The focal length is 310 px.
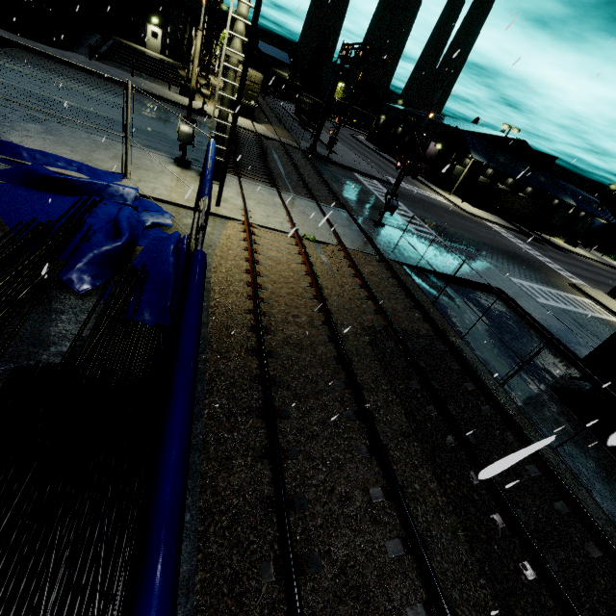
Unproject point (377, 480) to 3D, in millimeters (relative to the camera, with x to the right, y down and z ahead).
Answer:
(1243, 3076, 5484)

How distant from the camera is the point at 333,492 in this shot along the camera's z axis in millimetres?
5051

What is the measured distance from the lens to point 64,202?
8812 mm

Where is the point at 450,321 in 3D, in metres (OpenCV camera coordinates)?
(5.62, 0.55, 12.11)

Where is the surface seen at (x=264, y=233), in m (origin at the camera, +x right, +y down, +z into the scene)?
(-1.73, -2.94, 12.14)

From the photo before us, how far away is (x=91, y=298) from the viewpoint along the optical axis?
657 centimetres

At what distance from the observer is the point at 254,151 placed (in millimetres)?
22859

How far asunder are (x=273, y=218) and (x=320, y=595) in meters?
12.2

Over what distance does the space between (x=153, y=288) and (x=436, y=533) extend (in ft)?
24.7

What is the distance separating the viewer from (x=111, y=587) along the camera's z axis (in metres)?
3.33

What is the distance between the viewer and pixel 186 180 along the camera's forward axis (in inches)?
521

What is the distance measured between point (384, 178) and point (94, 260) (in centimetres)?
3386

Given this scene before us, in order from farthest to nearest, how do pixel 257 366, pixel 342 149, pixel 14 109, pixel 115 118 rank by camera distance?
pixel 342 149, pixel 115 118, pixel 14 109, pixel 257 366

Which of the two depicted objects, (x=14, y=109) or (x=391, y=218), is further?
(x=391, y=218)

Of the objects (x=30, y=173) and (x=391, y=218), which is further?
(x=391, y=218)

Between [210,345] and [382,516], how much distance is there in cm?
454

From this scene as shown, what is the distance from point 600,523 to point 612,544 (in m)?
0.75

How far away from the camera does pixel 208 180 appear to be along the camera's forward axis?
17.7 ft

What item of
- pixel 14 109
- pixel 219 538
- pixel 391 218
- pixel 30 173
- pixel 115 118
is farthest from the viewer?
pixel 391 218

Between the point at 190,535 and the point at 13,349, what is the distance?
4209 millimetres

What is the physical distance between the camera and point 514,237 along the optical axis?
37.7 meters

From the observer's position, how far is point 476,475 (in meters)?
6.32

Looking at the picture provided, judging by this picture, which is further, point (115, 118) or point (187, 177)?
point (115, 118)
